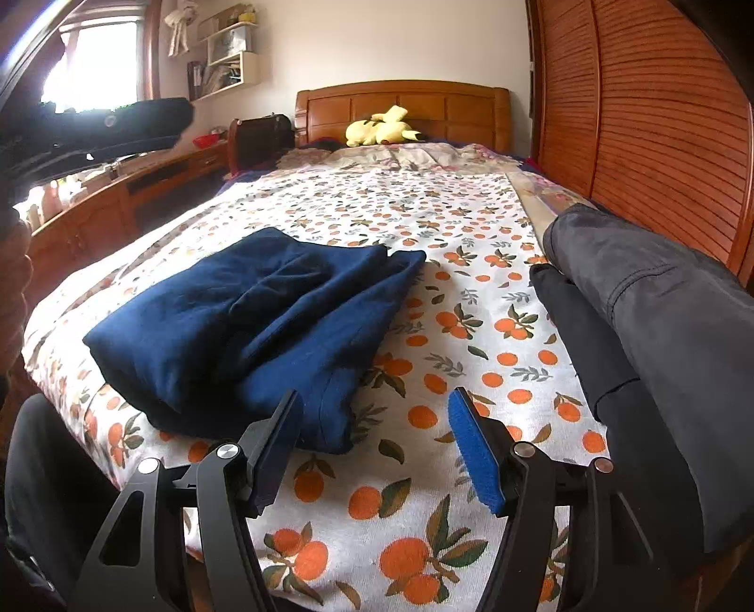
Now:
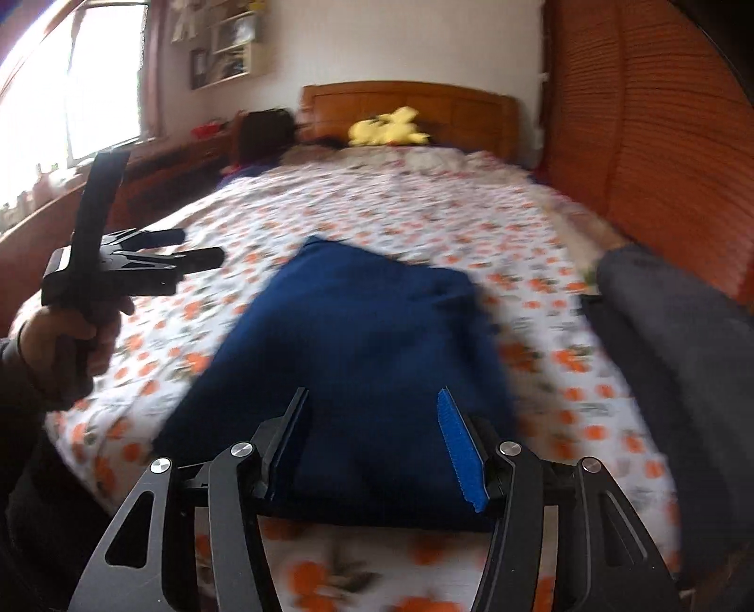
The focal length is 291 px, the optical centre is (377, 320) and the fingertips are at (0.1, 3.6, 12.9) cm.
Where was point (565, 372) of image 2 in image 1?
[504, 338]
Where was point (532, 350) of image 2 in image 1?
[472, 318]
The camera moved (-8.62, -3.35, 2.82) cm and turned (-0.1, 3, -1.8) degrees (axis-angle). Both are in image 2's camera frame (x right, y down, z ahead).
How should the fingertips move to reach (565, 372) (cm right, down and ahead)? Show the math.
In image 1: (504, 338)
Lens distortion: too large to triangulate
Depth ≈ 25.9 cm
Right of the camera ≈ 20.0 cm
Down from the camera ≈ 5.6 cm
Offset = (right, down, depth) − fingertips = (20.0, 5.6, 25.9) − (0.1, 3.6, 12.9) = (19.9, 2.0, 13.0) cm
Would the fingertips close on that exact spot? no
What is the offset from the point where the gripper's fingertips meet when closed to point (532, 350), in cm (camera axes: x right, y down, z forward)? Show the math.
In image 1: (472, 318)
Lens distortion: too large to triangulate
Depth ≈ 29.4 cm
Right of the camera ≈ 17.5 cm
Down from the camera ≈ 3.3 cm
Offset = (right, down, depth) − fingertips = (17.5, 3.3, 29.4) − (0.1, 3.6, 12.9) = (17.4, -0.3, 16.5) cm
Would the fingertips close on that exact spot? no
